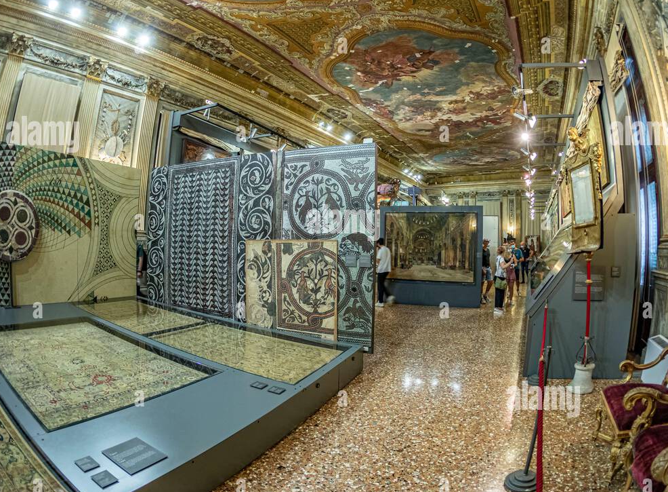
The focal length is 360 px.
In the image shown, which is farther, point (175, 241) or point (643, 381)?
point (175, 241)

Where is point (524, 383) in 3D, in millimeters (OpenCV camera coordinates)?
(2060, 1488, 3843)

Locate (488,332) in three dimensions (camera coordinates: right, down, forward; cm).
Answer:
(273, 154, 629)

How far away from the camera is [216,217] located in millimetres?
6178

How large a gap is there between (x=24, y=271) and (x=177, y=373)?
477cm

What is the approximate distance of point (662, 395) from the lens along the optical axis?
2102 mm

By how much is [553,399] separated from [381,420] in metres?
1.86

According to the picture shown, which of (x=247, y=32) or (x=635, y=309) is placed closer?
(x=635, y=309)

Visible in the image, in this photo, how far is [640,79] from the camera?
3.94m

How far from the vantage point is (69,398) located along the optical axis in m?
2.76

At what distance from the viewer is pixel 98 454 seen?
6.68 feet

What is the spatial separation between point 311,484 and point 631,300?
3.88 metres

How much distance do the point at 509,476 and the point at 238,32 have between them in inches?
353

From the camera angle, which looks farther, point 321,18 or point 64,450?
point 321,18

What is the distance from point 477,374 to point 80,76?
9.01 meters

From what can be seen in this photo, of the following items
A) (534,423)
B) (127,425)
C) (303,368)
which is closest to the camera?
(127,425)

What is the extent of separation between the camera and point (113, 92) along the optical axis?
26.1ft

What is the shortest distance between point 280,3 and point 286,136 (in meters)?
4.85

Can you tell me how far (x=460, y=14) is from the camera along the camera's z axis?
698cm

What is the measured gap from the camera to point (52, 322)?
5136 mm

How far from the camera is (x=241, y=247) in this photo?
5.73 meters

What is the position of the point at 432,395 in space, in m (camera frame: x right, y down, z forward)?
(0.98, 1.48, 3.54)

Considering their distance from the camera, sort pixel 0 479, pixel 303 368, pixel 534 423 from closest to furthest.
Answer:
pixel 0 479 < pixel 534 423 < pixel 303 368
